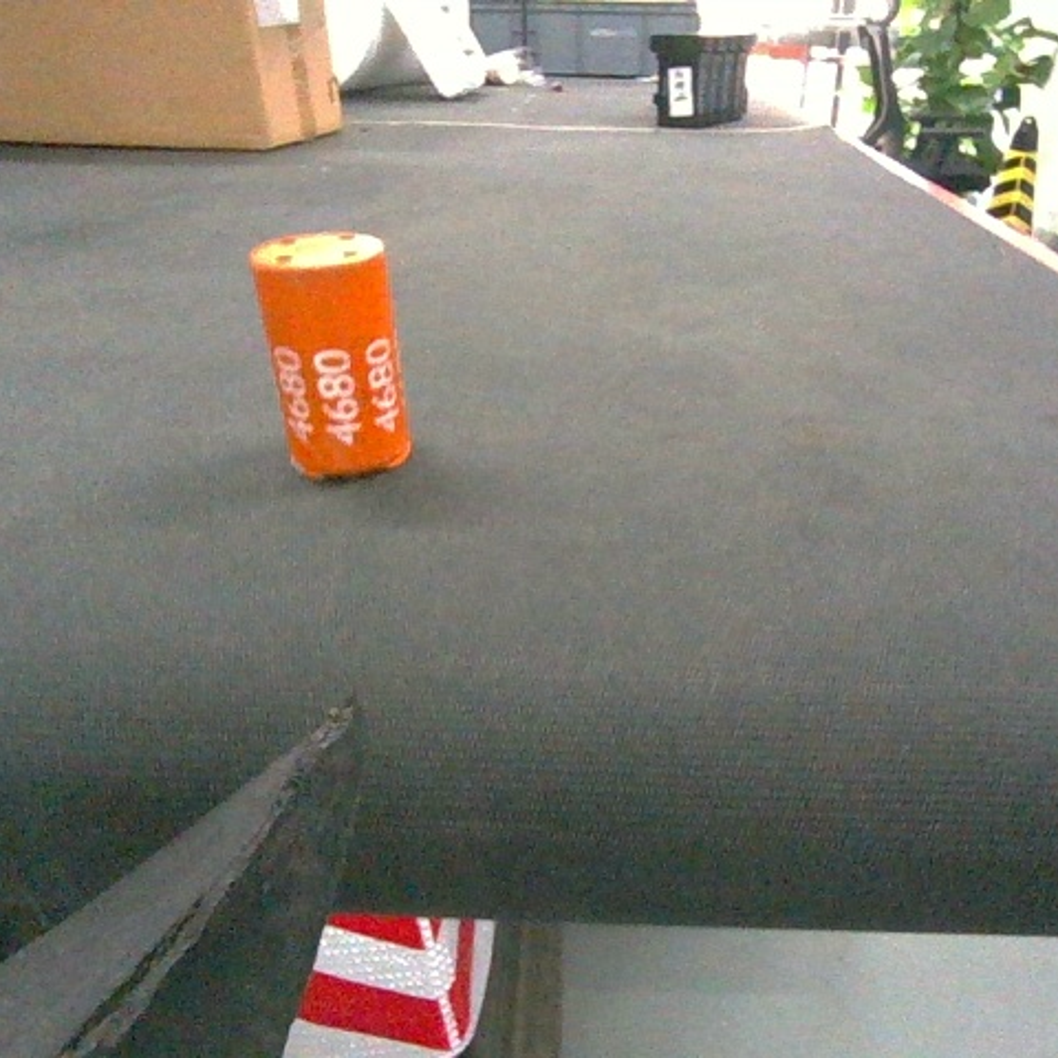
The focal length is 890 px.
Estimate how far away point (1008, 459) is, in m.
0.357
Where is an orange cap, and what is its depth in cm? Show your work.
Location: (336, 355)
Opposite edges: (314, 235), (354, 474)
Apparent size = sqrt((354 - 314)**2 + (474 - 235)**2) = 242 px
Real size ~ 8.4 cm
Distance from the camera = focal length * real size / apparent size = 890 * 8.4 / 242 = 30.9 cm
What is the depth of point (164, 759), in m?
0.230
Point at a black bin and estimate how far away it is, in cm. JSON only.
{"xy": [702, 76], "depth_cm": 137.0}
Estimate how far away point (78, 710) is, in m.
0.235
